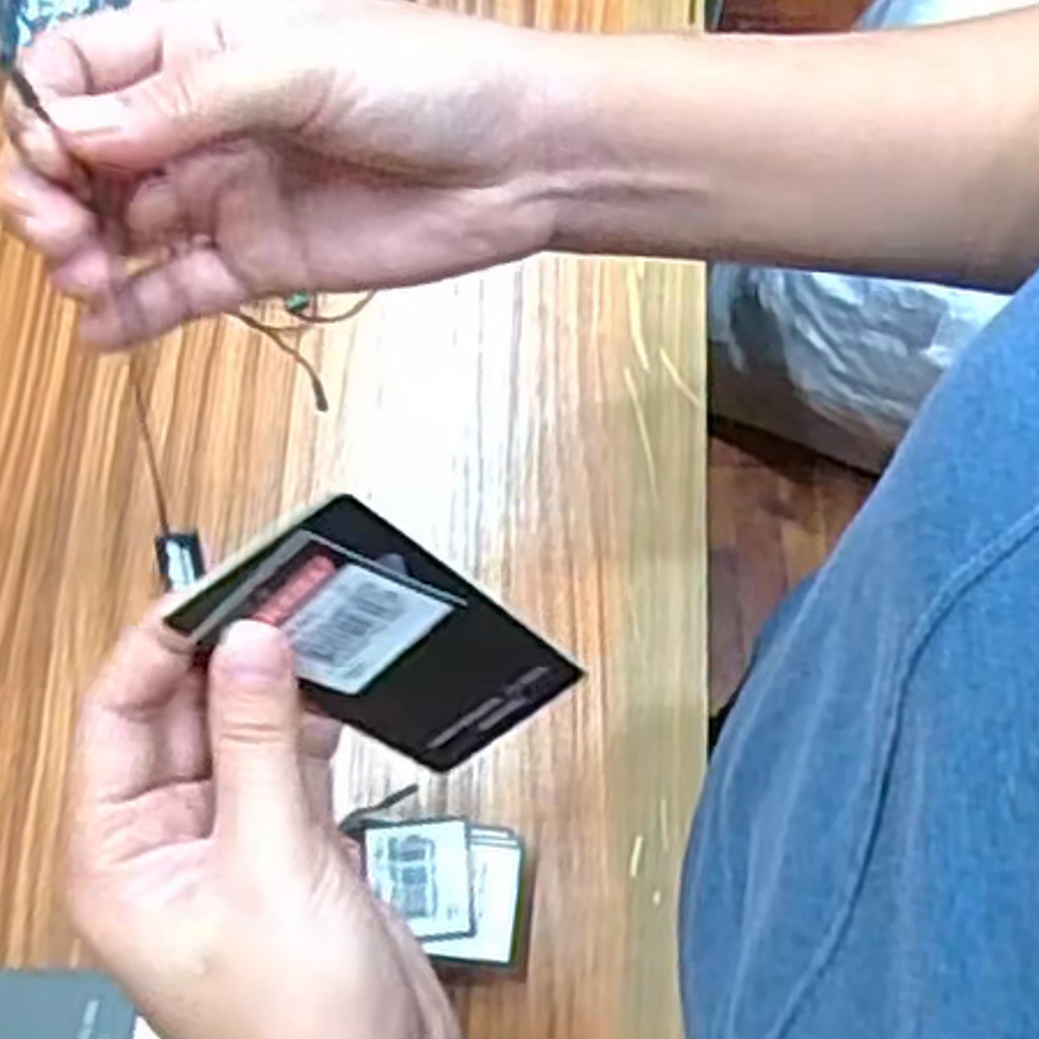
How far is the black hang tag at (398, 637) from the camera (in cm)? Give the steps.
Edges: (165, 613), (580, 679)
True size: about 9.9 cm
Size in the image = sqrt((580 - 165)^2 + (679 - 613)^2) = 420 px
Focal length: about 1380 px
Depth = focal length * true size / size in the image = 1380 * 9.9 / 420 = 32.5 cm
